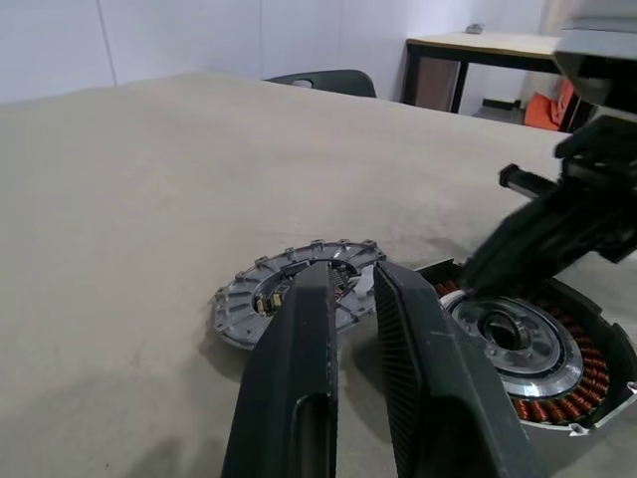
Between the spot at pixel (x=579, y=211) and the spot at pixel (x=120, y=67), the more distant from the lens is the spot at pixel (x=120, y=67).
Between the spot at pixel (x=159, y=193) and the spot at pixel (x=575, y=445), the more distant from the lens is the spot at pixel (x=159, y=193).
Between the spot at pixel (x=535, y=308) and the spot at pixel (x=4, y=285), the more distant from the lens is the spot at pixel (x=4, y=285).
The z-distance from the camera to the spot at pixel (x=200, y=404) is 5.8 inches.
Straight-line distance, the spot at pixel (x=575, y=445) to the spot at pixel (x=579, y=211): 3.6 inches.
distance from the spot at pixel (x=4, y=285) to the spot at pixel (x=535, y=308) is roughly 10.2 inches
